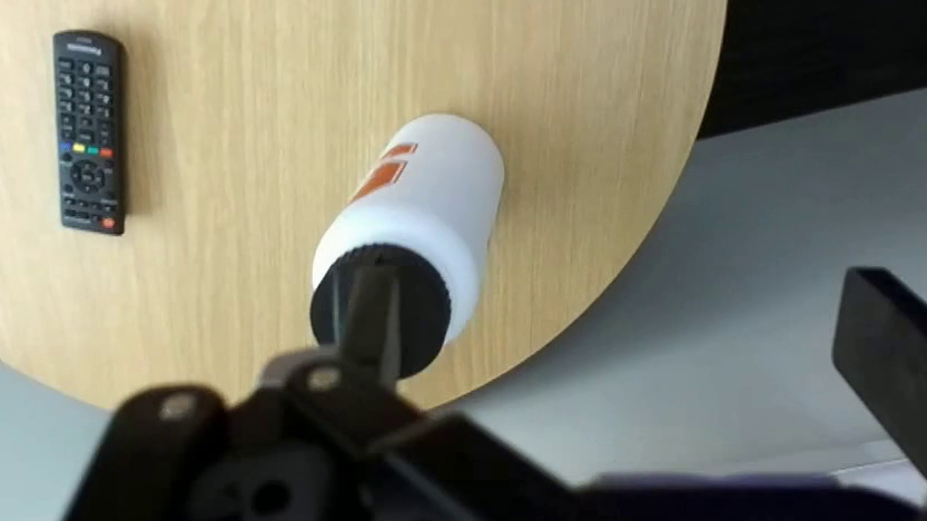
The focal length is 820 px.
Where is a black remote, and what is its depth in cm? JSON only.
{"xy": [86, 51], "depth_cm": 59.4}
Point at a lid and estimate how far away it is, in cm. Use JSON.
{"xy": [423, 302], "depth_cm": 38.9}
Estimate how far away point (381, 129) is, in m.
0.617
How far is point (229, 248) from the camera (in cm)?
66.8
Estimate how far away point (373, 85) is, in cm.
60.5
